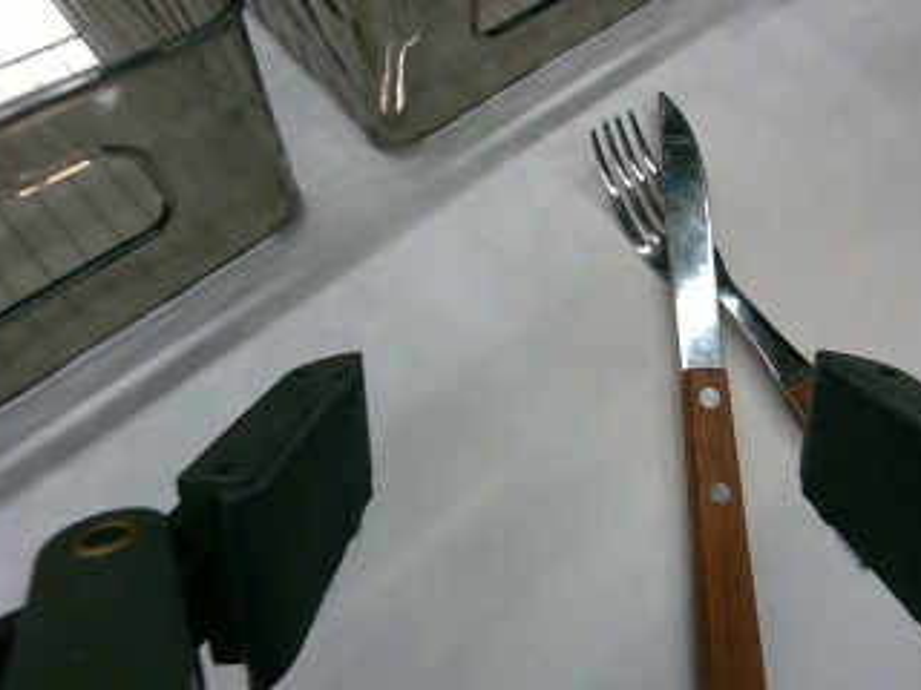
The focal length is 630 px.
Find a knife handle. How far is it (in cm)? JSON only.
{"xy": [729, 648], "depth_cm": 16.0}
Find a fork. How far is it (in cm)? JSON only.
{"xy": [628, 168], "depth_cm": 22.1}
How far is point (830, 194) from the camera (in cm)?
23.1
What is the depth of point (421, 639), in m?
0.160
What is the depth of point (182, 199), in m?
0.153
